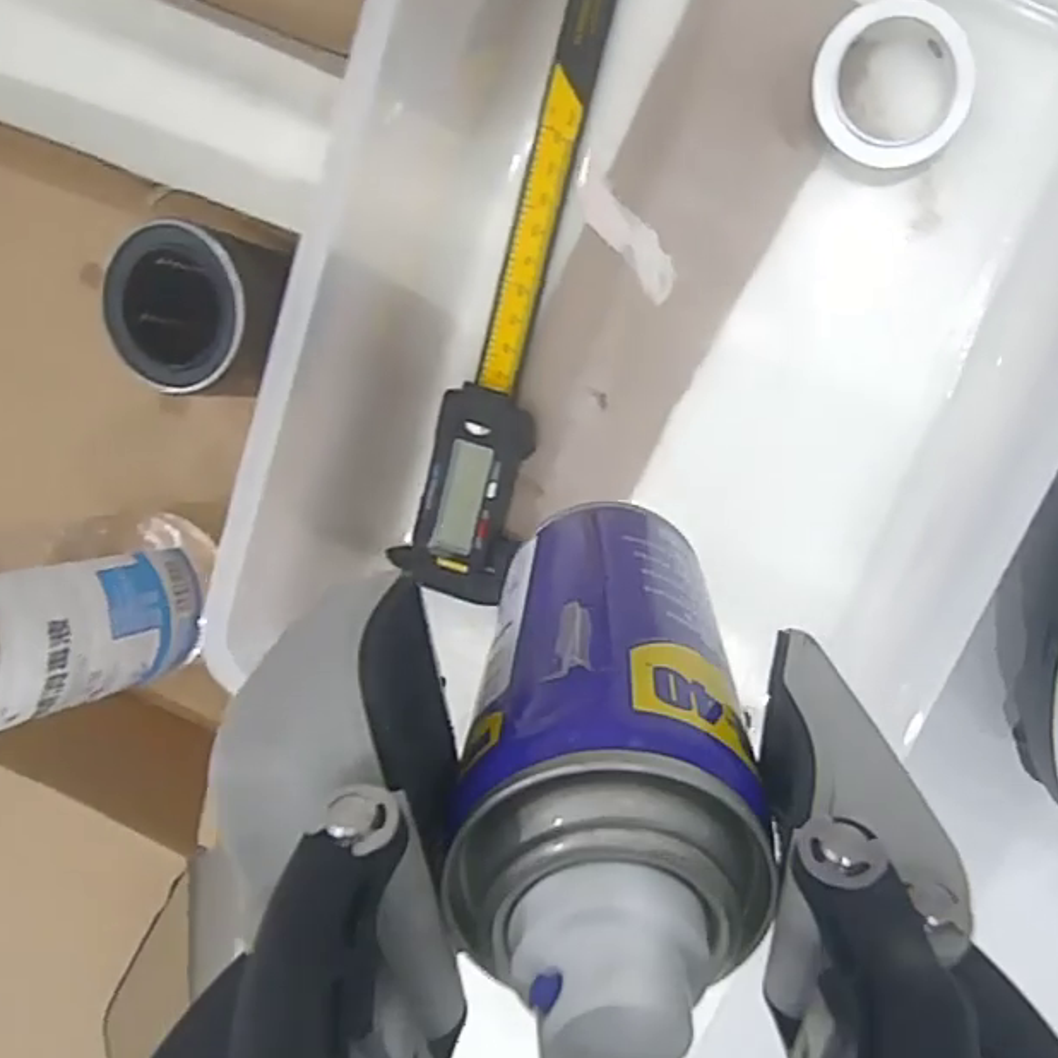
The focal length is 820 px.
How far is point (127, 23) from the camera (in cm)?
29.4
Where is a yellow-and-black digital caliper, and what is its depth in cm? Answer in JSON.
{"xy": [485, 437], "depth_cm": 29.2}
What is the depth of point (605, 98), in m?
0.272
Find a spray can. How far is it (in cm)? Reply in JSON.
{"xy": [606, 875], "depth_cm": 10.0}
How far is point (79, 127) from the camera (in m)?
0.308
